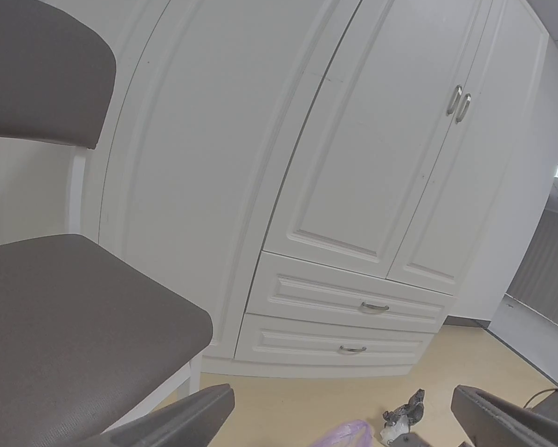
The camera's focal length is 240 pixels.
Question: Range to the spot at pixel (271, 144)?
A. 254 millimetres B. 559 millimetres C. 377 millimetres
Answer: B

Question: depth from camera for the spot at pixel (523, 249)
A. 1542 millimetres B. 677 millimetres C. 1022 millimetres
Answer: A

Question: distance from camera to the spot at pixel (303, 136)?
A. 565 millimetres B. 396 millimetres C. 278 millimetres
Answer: A

